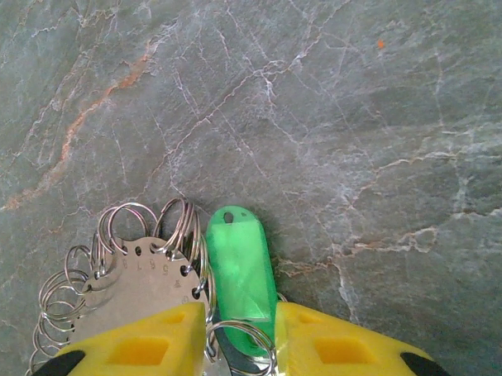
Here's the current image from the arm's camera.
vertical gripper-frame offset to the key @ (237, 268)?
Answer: 0.2 in up
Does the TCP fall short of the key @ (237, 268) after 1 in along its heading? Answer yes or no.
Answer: no
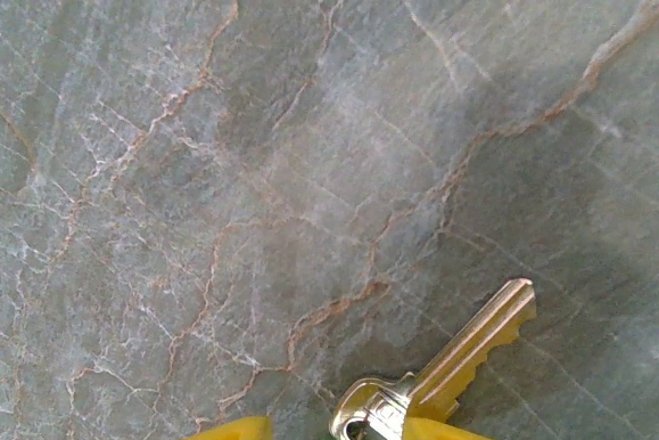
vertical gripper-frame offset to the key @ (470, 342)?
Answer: 0.9 in up
